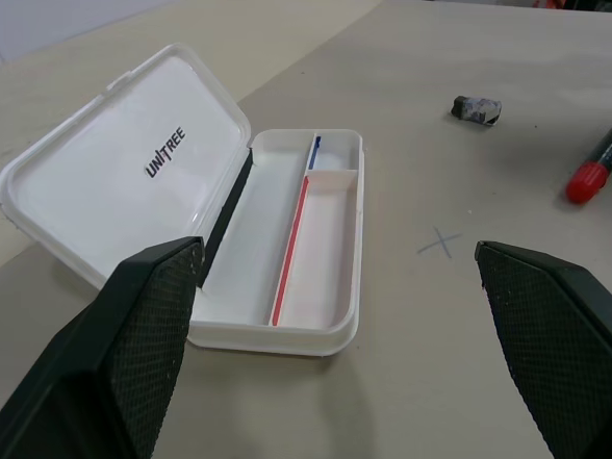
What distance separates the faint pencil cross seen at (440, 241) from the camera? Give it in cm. 24.3 cm.
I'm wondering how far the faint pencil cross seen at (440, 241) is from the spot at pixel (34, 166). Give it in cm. 20.7 cm.
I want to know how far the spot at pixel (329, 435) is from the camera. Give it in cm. 16.4 cm.
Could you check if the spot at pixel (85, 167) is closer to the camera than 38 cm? Yes.
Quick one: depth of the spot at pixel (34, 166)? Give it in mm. 163 mm.
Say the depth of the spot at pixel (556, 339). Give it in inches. 2.8 in.
